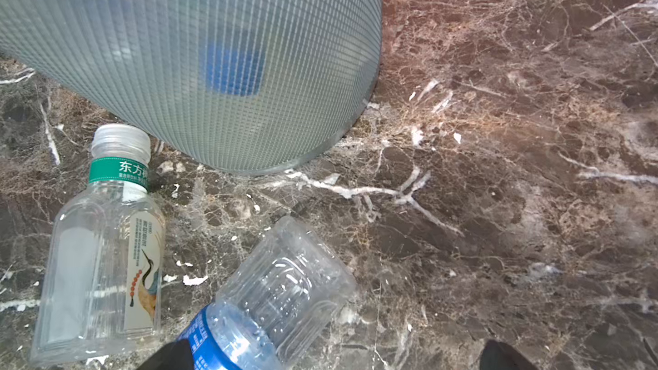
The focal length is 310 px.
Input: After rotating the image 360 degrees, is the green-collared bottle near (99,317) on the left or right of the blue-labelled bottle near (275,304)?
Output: left
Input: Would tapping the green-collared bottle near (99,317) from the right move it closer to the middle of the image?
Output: no
